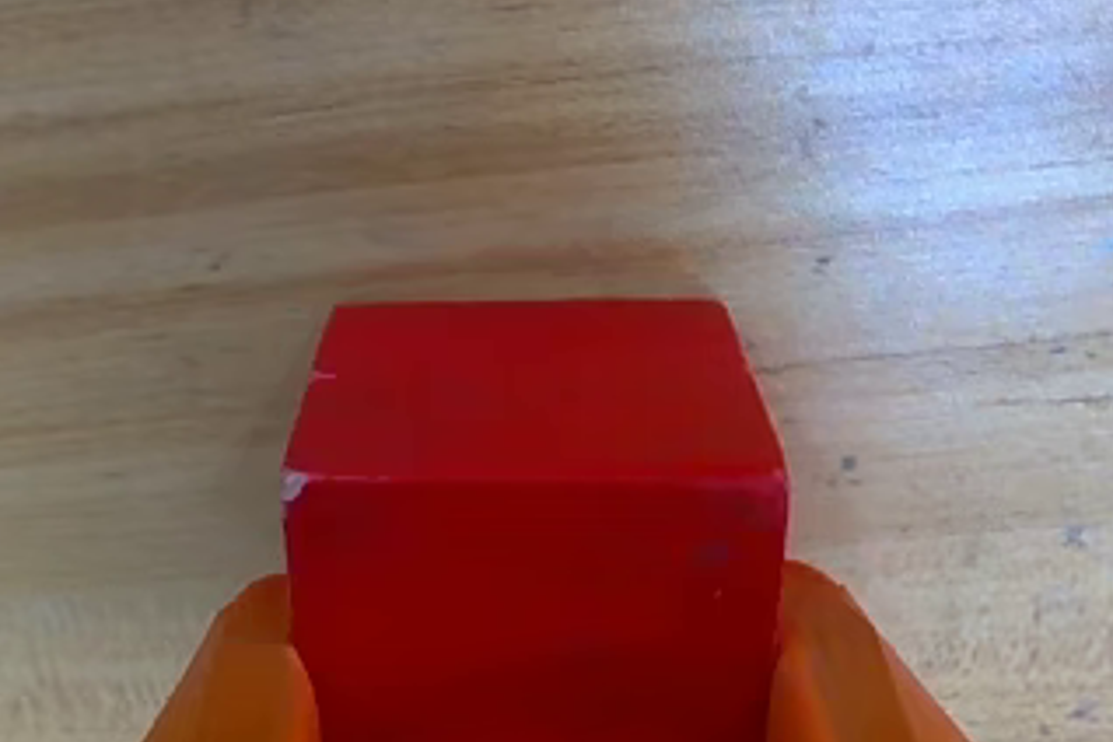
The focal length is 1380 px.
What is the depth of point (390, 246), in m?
0.14
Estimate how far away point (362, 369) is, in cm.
12.6
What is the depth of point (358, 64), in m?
0.13
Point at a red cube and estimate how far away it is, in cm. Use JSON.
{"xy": [537, 495], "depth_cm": 10.9}
